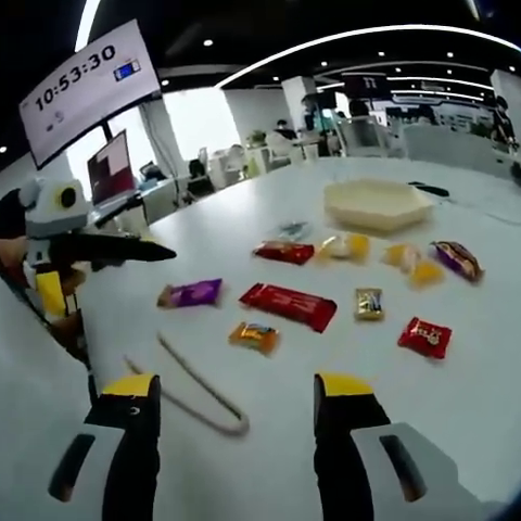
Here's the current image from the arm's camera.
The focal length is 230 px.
**Question:** If the arm must approach the purple packet at pixel x=201, y=293 from the side without crossing over the small red packet at pixel x=304, y=308 in the image, should it come from the right or left?
**Answer:** Left

**Question:** An instruction says 'move ___ from the purple packet at pixel x=201, y=293 to reach the small red packet at pixel x=304, y=308' in the camera's view. Which word would make it wrong, right or left?
**Answer:** Left

